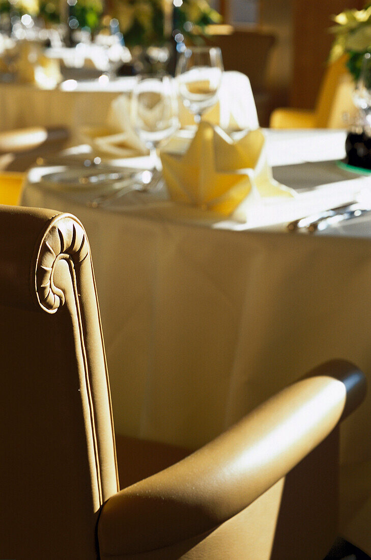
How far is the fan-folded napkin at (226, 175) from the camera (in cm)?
126.3
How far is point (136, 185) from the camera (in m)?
1.42
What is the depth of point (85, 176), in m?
1.48
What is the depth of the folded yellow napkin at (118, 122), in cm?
173.5
